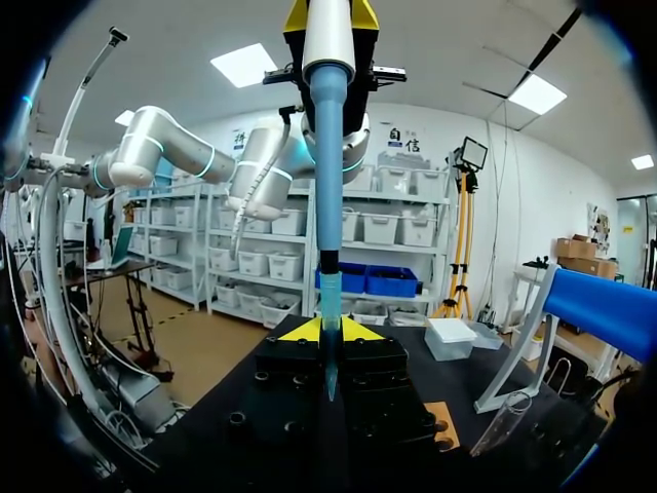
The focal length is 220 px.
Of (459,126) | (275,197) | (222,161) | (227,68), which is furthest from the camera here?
(459,126)

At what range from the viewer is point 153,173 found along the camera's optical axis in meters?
0.35

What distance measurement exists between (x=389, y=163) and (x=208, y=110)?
260.3 centimetres

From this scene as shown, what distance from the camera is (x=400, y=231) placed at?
1.72 meters

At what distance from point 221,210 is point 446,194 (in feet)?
7.21

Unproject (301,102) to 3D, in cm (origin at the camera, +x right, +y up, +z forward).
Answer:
(-39.8, 173.4, 232.0)

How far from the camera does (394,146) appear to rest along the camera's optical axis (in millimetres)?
2196

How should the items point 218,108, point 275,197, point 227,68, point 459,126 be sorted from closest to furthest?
point 275,197
point 227,68
point 459,126
point 218,108

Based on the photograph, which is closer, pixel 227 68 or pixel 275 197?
pixel 275 197

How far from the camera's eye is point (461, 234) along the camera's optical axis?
1.49 metres

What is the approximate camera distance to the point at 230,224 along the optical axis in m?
2.04

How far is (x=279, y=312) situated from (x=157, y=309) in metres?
1.61

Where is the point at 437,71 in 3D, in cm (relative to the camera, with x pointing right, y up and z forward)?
(100.1, 160.5, 141.3)

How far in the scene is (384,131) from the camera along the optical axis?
7.245 ft

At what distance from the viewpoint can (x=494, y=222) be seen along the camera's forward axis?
201.4 cm

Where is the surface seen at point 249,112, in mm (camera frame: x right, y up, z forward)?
(-1159, 1779, 2494)

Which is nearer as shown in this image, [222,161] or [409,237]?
[222,161]

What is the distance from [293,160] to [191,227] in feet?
7.68

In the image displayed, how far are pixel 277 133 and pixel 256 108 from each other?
2809mm

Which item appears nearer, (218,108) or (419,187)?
(419,187)

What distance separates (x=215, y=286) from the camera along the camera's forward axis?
225.7 centimetres

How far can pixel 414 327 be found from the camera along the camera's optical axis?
24.44 inches

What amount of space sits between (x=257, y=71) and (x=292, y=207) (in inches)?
61.41
